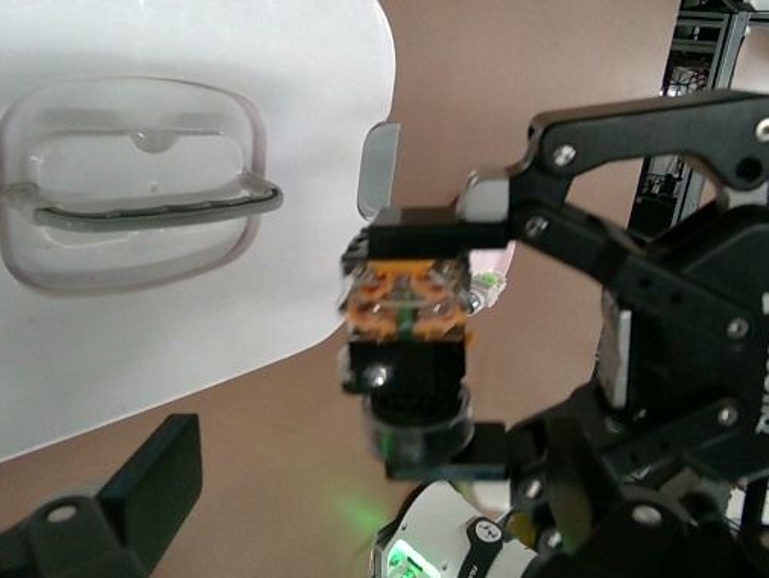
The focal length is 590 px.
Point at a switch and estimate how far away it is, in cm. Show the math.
Location: (409, 312)
Endpoints: (343, 301), (466, 298)
Apparent span = √((466 − 343)² + (301 − 298)²) = 123 px
Physical span ≈ 3.6 cm
Distance from the camera = focal length × physical span / apparent span = 590 × 3.6 / 123 = 17.3 cm
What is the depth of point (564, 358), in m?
1.220
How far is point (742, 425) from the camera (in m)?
0.172
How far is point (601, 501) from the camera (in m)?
0.115
